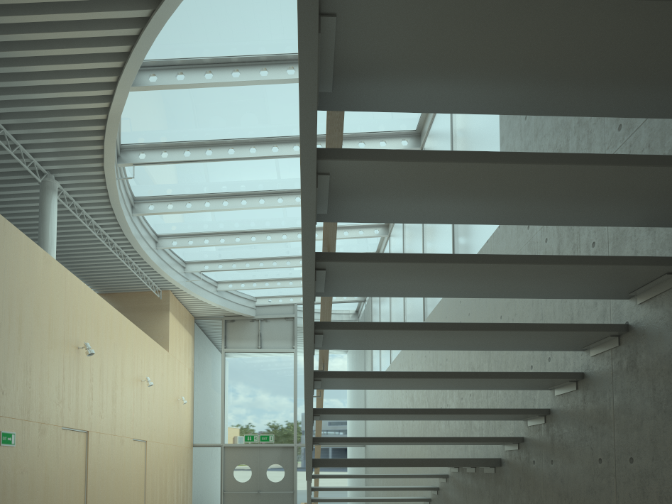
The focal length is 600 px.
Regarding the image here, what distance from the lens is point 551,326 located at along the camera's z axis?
2906 mm

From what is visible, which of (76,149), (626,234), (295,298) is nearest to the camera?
(626,234)

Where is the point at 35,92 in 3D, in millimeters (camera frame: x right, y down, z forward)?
(-3015, -1523, 6770)

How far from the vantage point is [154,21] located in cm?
592

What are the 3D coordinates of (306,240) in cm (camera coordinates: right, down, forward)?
(-10, -3, 227)

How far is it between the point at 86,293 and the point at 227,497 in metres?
8.74

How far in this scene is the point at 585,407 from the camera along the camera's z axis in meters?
3.25

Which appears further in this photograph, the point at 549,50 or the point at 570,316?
the point at 570,316

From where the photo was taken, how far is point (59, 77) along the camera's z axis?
21.6 ft

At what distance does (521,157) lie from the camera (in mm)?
2082

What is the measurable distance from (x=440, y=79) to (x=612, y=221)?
1.02m

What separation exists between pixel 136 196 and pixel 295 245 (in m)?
3.74

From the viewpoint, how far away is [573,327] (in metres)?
2.91

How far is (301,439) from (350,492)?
1.99m

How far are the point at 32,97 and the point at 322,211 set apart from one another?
5.53 meters

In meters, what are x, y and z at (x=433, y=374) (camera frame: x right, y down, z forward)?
(0.54, 0.66, 3.29)

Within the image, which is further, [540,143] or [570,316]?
[540,143]

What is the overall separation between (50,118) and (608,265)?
645 cm

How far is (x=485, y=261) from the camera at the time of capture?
248cm

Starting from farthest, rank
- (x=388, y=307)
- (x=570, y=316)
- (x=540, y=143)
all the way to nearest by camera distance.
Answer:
(x=388, y=307)
(x=540, y=143)
(x=570, y=316)

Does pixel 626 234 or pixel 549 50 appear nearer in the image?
pixel 549 50

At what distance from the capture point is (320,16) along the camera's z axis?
172 cm

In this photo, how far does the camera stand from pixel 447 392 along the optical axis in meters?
6.55
